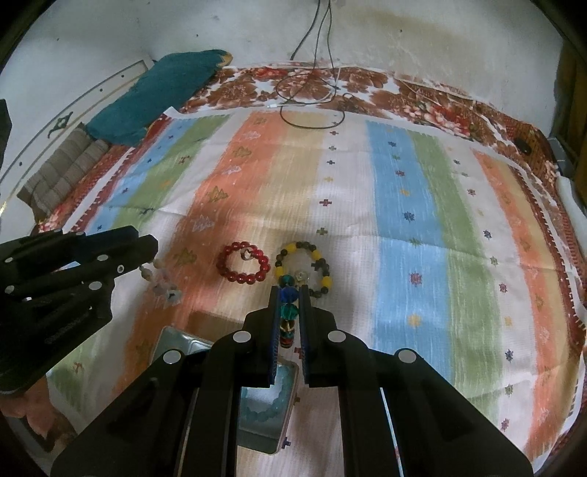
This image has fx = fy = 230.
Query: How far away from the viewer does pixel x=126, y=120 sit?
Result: ~53.5 centimeters
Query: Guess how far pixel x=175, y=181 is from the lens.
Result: ~41.3 centimeters
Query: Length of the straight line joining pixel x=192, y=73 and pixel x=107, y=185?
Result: ~56.2 centimeters
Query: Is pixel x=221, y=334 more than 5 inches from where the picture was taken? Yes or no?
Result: yes
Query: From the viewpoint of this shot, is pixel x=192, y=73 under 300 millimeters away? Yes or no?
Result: no
